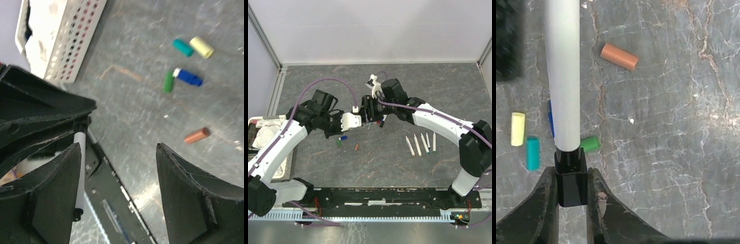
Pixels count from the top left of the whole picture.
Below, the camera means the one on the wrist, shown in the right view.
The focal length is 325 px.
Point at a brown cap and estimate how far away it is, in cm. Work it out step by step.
Location: (618, 56)
Edges: (601, 48), (635, 64)
Span in pixels = √((635 - 601)² + (64 - 48)²) = 38 px
Physical span ≈ 3.1 cm
Depth = focal length × physical span / span in pixels = 325 × 3.1 / 38 = 26.5 cm
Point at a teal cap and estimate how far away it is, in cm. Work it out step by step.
Location: (533, 153)
Edges: (532, 136), (532, 171)
Span in pixels = 171 - 136 = 35 px
Physical span ≈ 3.4 cm
Depth = focal length × physical span / span in pixels = 325 × 3.4 / 35 = 31.6 cm
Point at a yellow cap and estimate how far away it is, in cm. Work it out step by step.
Location: (517, 129)
Edges: (517, 146), (518, 112)
Span in pixels = √((518 - 517)² + (146 - 112)²) = 34 px
Physical span ≈ 3.2 cm
Depth = focal length × physical span / span in pixels = 325 × 3.2 / 34 = 30.6 cm
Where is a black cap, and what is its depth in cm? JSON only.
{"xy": [571, 176], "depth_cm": 12.5}
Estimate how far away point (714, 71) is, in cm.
26.6
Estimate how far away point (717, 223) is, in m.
0.303
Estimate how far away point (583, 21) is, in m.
0.274
